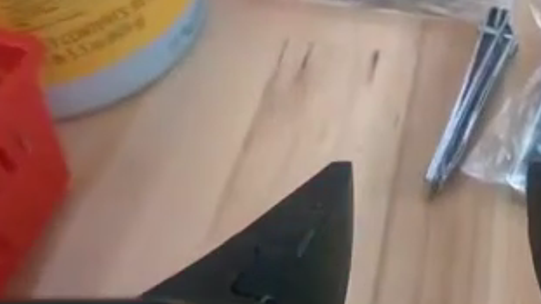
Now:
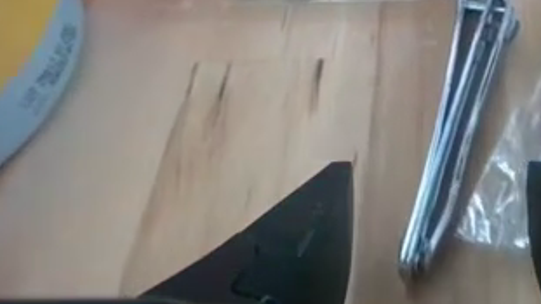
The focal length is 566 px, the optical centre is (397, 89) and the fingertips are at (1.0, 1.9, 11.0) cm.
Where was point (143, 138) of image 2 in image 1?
[248, 84]
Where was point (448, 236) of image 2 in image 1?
[457, 169]
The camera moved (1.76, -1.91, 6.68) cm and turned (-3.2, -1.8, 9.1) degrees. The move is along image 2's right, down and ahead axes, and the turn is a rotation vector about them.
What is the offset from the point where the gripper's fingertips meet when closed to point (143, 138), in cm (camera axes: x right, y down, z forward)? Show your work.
Match in image 1: (248, 84)
Lens distortion: small
Corrected for the turn = (248, 84) rotated by (3.2, 1.8, -9.1) degrees = (265, 75)
Shift in x = 265 - 143 = 122 px
Pixels from centre = 265 - 397 = -132 px
Depth = (focal length * move right - pixels from centre * move ahead) / shift = (566 * 1.76 - (-132) * 6.68) / 122 = (996.16 - (-881.76)) / 122 = 1877.92 / 122 = 15.4 cm
Right of the camera = (x - centre x) * depth / focal length = (143 - 397) * 15.4 / 566 = -6.9 cm
Down from the camera = (y - centre y) * depth / focal length = (138 - 89) * 15.4 / 566 = 1.3 cm
From the fingertips = (right, down, depth) - fingertips = (-6.9, 1.3, 15.4) - (1.0, 1.9, 11.0) = (-7.9, -0.6, 4.4) cm
Would closing now pinch that exact spot? no
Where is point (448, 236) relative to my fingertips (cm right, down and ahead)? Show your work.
Match in image 1: (457, 169)
Lens distortion: small
Corrected for the turn = (457, 169) rotated by (3.2, 1.8, -9.1) degrees = (484, 126)
Shift in y = 126 - 236 = -110 px
Pixels from centre = 126 - 89 = 37 px
Depth = (focal length * move down - pixels from centre * move ahead) / shift = (566 * (-1.91) - 37 * 6.68) / (-110) = (-1081.06 - 247.16) / (-110) = -1328.22 / (-110) = 12.1 cm
Right of the camera = (x - centre x) * depth / focal length = (448 - 397) * 12.1 / 566 = 1.1 cm
Down from the camera = (y - centre y) * depth / focal length = (236 - 89) * 12.1 / 566 = 3.1 cm
From the fingertips = (right, down, depth) - fingertips = (1.1, 3.1, 12.1) - (1.0, 1.9, 11.0) = (0.1, 1.2, 1.1) cm
Would closing now pinch that exact spot? maybe
